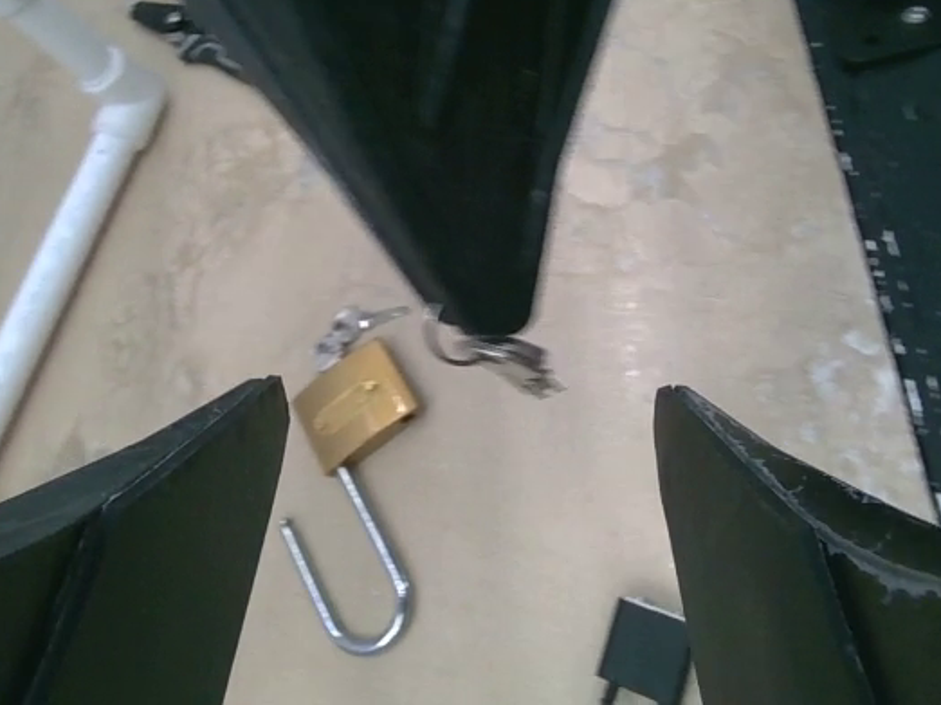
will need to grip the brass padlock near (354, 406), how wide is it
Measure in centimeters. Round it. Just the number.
5

